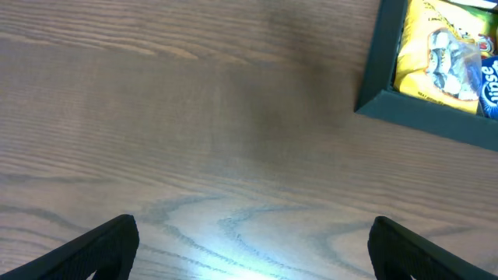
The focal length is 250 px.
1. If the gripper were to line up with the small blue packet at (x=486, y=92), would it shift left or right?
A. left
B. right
B. right
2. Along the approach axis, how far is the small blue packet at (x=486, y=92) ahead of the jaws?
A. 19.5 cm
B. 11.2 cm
A. 19.5 cm
